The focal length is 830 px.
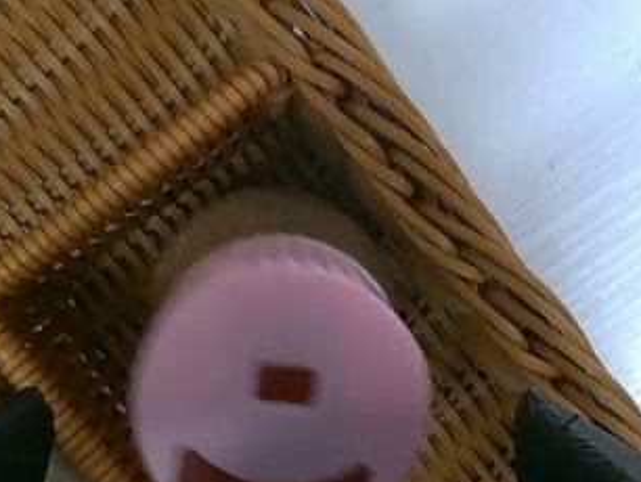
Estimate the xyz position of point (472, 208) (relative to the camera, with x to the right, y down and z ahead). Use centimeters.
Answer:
(3.4, -0.7, 18.5)

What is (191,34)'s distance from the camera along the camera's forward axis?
234 mm

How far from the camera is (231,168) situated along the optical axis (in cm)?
23.5

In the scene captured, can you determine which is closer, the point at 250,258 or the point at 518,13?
the point at 250,258

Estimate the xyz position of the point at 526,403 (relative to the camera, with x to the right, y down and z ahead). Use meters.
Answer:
(0.035, 0.028, 0.138)

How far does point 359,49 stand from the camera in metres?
0.18

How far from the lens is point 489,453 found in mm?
239

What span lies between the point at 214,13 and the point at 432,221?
8.9 centimetres

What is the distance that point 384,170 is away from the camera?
18.5cm

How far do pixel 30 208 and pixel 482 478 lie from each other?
0.15 meters

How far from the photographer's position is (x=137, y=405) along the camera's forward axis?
123 millimetres

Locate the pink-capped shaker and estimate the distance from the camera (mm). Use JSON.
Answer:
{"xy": [279, 390], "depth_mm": 120}

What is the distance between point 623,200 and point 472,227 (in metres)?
0.09

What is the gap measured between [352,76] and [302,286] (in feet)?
0.24

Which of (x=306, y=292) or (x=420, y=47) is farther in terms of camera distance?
(x=420, y=47)

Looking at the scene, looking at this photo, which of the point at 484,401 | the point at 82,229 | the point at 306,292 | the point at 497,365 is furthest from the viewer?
the point at 484,401

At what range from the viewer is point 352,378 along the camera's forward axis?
0.395ft

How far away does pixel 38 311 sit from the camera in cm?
21.0
